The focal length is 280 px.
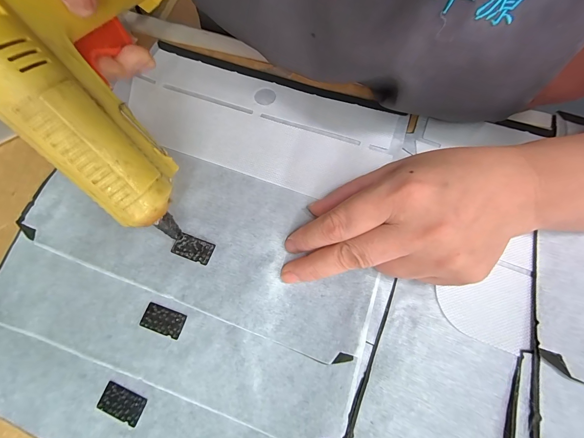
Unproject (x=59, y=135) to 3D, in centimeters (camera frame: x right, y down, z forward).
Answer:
(-11.4, -4.1, 13.3)

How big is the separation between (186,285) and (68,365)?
0.295 feet

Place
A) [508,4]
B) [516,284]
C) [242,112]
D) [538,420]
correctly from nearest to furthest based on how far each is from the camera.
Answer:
[508,4] < [538,420] < [516,284] < [242,112]

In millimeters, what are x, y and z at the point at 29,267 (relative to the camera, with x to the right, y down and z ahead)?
(-187, 35, 195)

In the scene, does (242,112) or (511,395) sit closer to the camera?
(511,395)

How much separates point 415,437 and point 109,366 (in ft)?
0.624

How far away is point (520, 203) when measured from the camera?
0.159 m

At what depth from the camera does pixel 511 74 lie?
6.20 inches

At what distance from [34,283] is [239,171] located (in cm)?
16.4

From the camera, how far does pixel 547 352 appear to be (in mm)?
164

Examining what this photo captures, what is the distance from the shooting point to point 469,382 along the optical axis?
167mm

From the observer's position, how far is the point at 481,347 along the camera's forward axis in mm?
171

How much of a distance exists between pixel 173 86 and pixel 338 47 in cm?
14.7

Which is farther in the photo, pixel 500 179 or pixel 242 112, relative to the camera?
pixel 242 112

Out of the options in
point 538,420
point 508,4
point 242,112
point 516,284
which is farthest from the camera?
point 242,112

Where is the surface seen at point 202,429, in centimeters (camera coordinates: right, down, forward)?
(-5.4, 12.7, 16.8)

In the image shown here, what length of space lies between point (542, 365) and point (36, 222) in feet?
1.117

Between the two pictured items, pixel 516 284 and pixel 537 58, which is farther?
pixel 516 284

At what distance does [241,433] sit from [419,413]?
105 millimetres

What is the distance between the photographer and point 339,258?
0.168m

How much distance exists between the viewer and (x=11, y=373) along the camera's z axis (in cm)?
17.8

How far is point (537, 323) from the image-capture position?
17.2 cm

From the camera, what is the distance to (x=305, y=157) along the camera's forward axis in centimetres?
21.7
